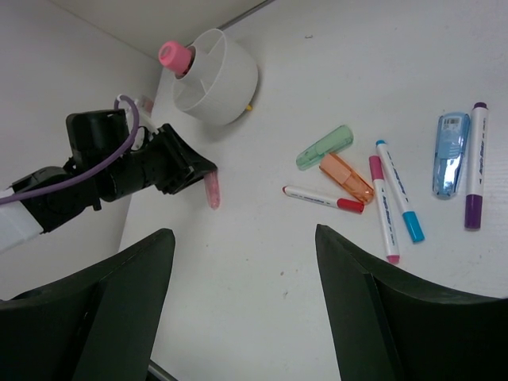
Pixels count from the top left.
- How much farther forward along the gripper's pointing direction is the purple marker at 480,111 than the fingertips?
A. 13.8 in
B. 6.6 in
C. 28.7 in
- B. 6.6 in
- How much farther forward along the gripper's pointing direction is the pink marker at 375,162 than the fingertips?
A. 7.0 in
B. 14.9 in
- A. 7.0 in
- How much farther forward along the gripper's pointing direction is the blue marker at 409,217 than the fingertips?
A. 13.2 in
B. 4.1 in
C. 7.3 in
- B. 4.1 in
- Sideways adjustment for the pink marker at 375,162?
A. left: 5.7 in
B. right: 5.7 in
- B. right: 5.7 in
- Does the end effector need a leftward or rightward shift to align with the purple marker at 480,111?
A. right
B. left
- A. right
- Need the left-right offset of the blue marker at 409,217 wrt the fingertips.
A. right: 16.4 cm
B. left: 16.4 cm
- A. right: 16.4 cm
